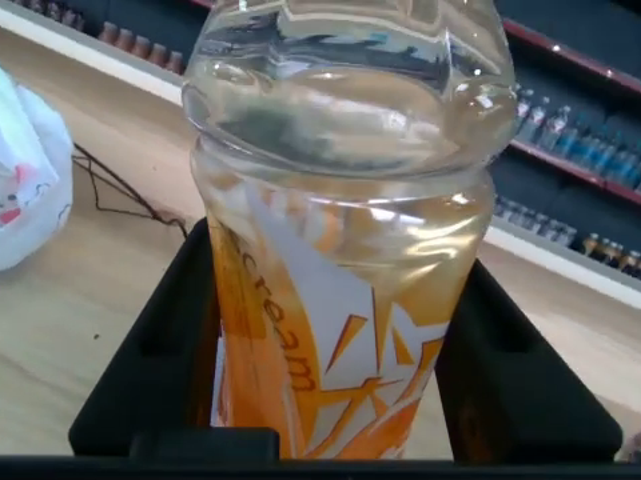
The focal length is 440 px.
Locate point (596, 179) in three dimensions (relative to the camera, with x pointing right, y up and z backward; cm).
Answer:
(104.3, 23.1, -173.8)

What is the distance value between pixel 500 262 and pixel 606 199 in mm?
1604

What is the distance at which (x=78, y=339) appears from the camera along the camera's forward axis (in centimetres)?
31.3

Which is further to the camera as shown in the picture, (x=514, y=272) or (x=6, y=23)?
(x=514, y=272)

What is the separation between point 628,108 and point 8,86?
6.767 ft

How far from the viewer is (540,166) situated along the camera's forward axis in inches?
72.79

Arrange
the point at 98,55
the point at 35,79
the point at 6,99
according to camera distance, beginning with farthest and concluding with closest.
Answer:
the point at 35,79 > the point at 98,55 > the point at 6,99

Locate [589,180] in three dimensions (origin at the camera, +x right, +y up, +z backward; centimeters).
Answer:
(102.2, 22.7, -174.4)

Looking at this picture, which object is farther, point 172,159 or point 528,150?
point 528,150

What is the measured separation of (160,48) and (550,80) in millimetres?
1546

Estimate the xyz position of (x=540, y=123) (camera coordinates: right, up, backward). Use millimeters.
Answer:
(830, 445, -1725)

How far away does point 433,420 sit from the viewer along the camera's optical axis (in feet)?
1.393

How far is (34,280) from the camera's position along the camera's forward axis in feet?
1.141

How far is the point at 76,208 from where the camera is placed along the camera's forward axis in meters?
0.490

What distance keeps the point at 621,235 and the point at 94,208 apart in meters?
2.127

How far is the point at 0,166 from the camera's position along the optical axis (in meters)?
0.400

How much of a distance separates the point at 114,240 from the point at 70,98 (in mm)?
247

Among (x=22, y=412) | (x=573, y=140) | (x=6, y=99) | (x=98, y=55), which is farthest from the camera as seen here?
(x=573, y=140)

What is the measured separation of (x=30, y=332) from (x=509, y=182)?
189.8cm

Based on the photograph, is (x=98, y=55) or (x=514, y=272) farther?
(x=514, y=272)

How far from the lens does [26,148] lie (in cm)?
39.2

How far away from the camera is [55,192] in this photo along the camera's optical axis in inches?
14.21

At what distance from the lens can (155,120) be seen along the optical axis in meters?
0.572
